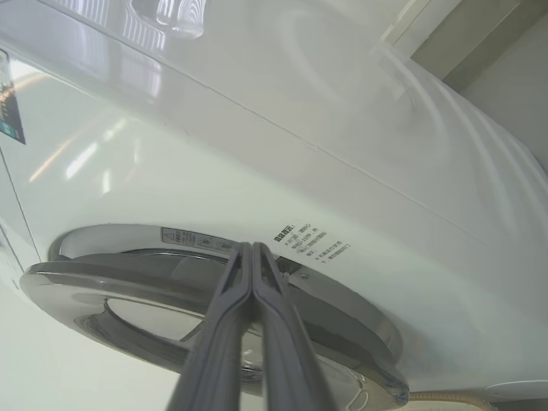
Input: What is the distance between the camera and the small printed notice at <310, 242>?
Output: 16.4 centimetres
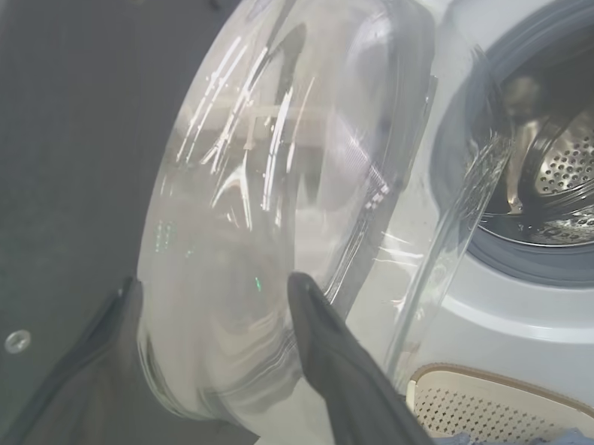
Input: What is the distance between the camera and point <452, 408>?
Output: 59.9 centimetres
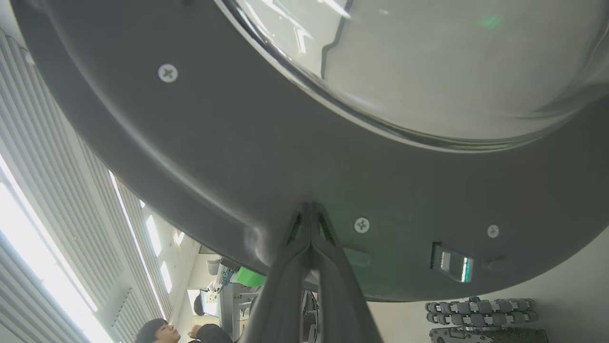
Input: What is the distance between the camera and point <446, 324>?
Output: 42.5 centimetres
